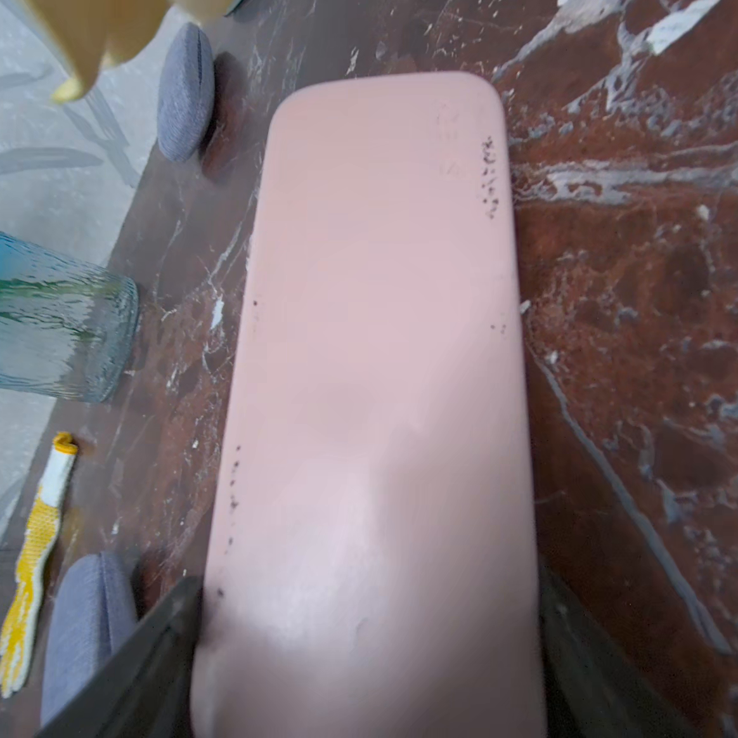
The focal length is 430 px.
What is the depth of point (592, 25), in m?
0.130
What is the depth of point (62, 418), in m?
0.535
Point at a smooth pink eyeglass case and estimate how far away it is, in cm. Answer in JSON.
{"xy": [378, 372], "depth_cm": 9.5}
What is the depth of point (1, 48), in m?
0.457
